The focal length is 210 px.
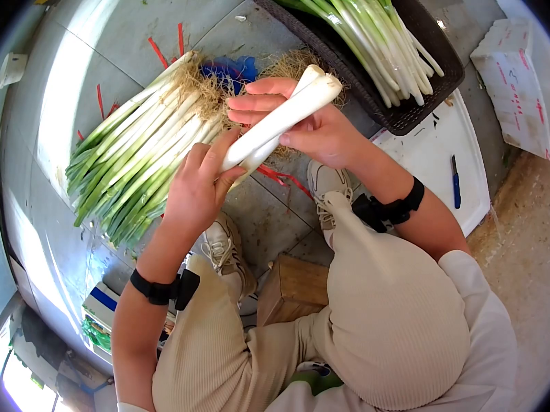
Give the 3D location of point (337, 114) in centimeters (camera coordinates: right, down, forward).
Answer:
(6.8, -10.0, 20.8)

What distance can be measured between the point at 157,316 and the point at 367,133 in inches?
23.60

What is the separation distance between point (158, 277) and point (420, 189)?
1.269 ft

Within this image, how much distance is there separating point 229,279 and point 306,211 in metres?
0.280

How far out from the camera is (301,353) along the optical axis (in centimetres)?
35.4

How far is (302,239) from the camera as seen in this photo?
24.77 inches

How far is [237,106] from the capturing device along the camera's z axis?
209 mm

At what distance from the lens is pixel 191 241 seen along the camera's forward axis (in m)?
0.274

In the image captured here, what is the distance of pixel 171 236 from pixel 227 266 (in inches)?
11.84

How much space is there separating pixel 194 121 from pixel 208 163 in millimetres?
257

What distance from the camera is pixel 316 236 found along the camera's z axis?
626 mm

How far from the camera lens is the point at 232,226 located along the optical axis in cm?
59.0

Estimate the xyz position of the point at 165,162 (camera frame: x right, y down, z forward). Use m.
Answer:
(-0.278, -0.113, 0.483)

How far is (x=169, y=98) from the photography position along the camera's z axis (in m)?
0.384

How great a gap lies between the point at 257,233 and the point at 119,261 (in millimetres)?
602

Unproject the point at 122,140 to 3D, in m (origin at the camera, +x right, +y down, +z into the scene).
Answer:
(-0.402, -0.176, 0.433)

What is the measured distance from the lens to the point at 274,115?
19.5 centimetres

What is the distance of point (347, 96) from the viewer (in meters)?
0.453
